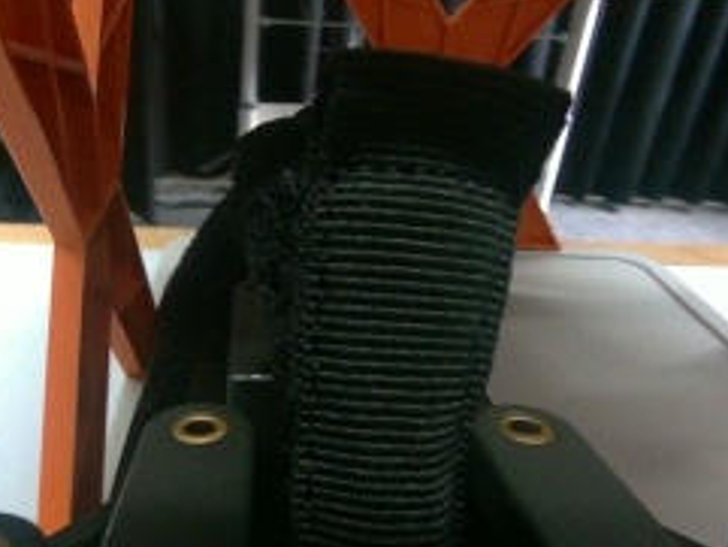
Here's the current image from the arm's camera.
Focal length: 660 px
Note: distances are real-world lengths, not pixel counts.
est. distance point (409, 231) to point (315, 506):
0.032 metres
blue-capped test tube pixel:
blue-capped test tube not visible
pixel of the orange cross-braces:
(77, 216)
